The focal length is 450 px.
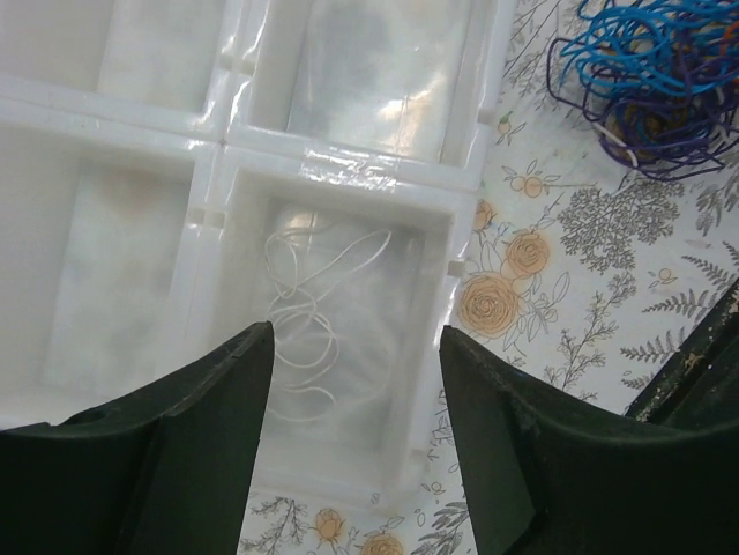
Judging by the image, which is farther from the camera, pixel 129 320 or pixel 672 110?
pixel 129 320

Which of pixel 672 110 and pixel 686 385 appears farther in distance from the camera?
pixel 686 385

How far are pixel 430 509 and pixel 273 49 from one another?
27.9cm

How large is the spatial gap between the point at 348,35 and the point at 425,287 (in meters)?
0.166

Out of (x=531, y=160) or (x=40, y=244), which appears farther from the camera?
(x=531, y=160)

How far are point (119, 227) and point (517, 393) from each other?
27.1cm

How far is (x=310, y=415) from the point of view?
28.6 centimetres

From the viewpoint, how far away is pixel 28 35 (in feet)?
0.713

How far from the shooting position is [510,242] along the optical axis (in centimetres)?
28.6

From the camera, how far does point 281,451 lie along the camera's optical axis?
25.9cm

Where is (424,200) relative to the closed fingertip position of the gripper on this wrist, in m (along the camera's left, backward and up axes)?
(-0.031, -0.057, 0.055)

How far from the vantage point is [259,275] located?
282 millimetres

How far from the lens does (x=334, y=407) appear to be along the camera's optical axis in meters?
0.287

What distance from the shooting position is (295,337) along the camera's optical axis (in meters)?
0.284

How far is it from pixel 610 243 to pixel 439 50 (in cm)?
16.3

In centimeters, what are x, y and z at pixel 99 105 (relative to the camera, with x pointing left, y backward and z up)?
(11.9, -20.4, 8.0)

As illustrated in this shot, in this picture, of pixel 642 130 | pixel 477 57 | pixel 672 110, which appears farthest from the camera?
pixel 642 130

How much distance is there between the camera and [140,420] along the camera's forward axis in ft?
0.239

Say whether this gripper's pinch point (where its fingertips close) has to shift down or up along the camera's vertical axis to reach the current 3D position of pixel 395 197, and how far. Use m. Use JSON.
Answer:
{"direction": "up", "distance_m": 0.057}

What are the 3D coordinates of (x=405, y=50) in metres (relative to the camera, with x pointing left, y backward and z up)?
(-0.029, -0.282, 0.145)

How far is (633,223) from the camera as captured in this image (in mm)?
286

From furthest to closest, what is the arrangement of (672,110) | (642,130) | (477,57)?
(642,130)
(672,110)
(477,57)

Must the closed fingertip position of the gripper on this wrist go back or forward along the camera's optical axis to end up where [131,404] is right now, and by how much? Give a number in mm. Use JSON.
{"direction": "back", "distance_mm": 68}

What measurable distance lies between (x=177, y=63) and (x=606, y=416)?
302mm

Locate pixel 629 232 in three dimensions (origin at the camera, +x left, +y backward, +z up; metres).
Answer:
(-0.172, -0.286, 0.031)

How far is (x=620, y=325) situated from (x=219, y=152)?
0.852ft

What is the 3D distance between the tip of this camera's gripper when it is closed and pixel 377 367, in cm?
14.2
